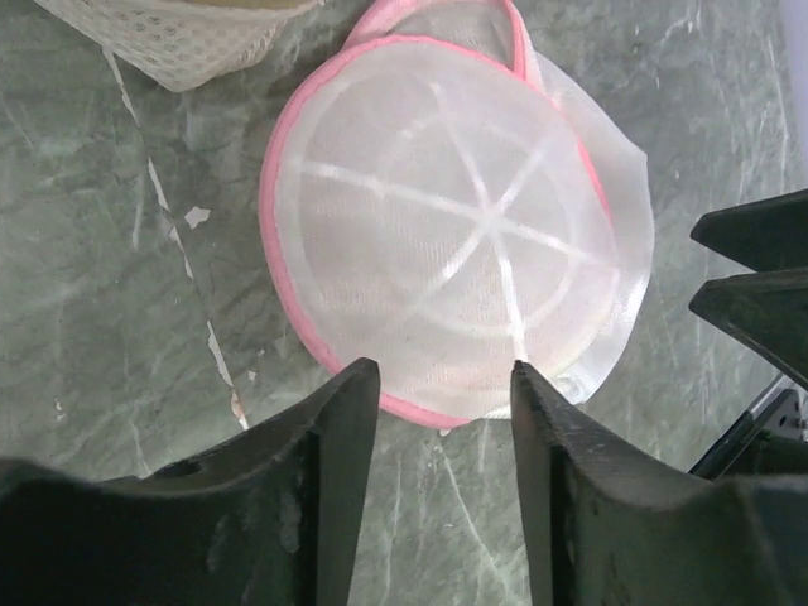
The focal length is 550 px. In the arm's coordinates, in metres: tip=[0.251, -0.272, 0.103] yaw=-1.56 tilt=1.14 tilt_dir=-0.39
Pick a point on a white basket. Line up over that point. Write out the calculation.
White basket: at (186, 41)
Spot straight below the gripper: (303, 365)
Offset right in the image ~ -0.058 m
Offset up in the image ~ 0.099 m
Image right, in the arm's axes = (cos(yaw), sin(yaw)) = (cos(-1.56), sin(-1.56)) = (0.011, -1.000)
Image up, in the arm's axes = (-sin(yaw), cos(yaw)) = (1.000, 0.011)
Move = offset right * image right + offset up * image up = -0.058 * (0.011, -1.000) + 0.099 * (1.000, 0.011) = (0.098, 0.059) m
Goal = tip + move = (0.251, -0.272) + (0.098, 0.059) = (0.349, -0.213) m
Distance to move = sqrt(0.098**2 + 0.059**2) = 0.114 m
Lined up already (within 0.02 m)? 0.114 >= 0.02, so no
